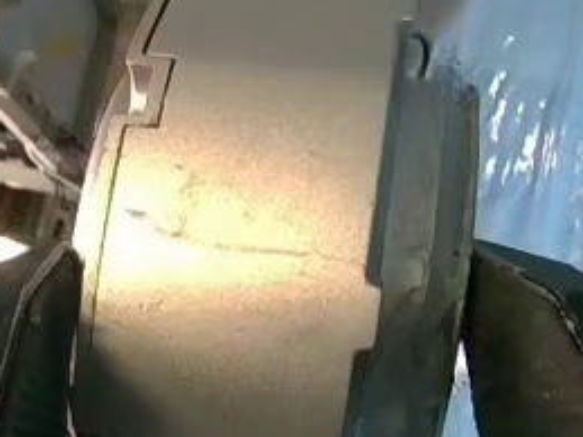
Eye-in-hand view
Q1. Guess how far the motor housing at 237,311 is from the lens. [mm]
A1. 86 mm

Q2. how far apart the motor housing at 237,311 and the spot at pixel 404,140
[mm]
A2. 26 mm

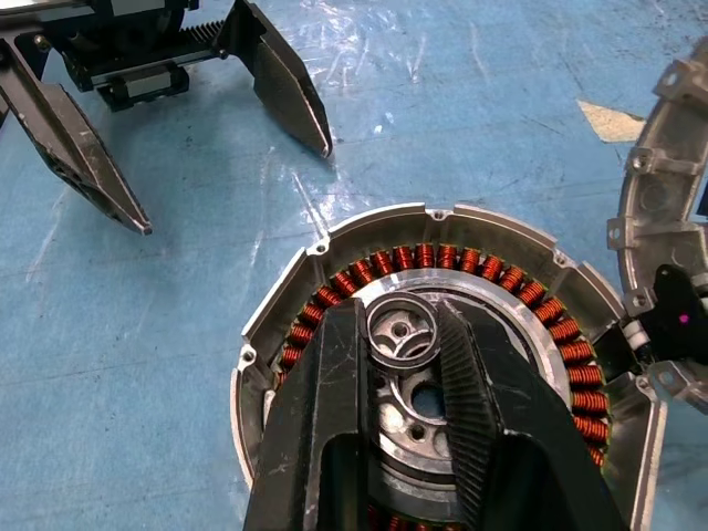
Q3. Guess how far the spoked rotor at 418,398 is from the lens. [mm]
A3. 103 mm

Q4. how far apart the spot at pixel 675,221 and the motor housing at 332,238
[mm]
A4. 80 mm

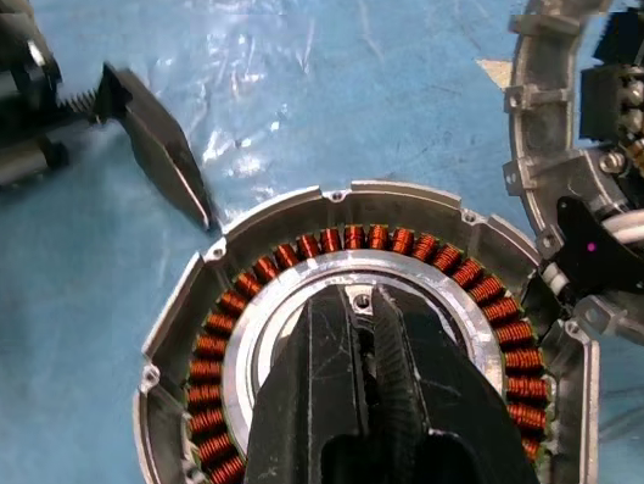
Q5. Guess how far the spoked rotor at 269,334 is from the lens. [mm]
A5. 109 mm

Q6. how far apart the spoked rotor at 269,334 and the spot at pixel 466,93
[mm]
A6. 139 mm

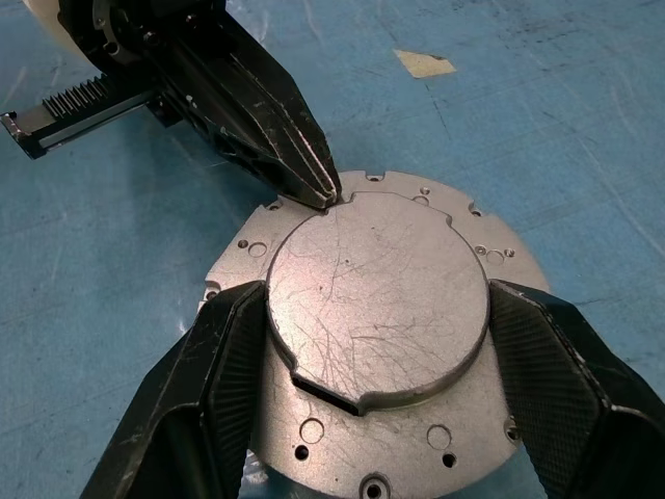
Q7. Guess how far the motor housing at 354,416 is from the lens. [mm]
A7. 84 mm

Q8. how far apart the spot at pixel 28,299 and the motor housing at 354,416
[mm]
A8. 135 mm

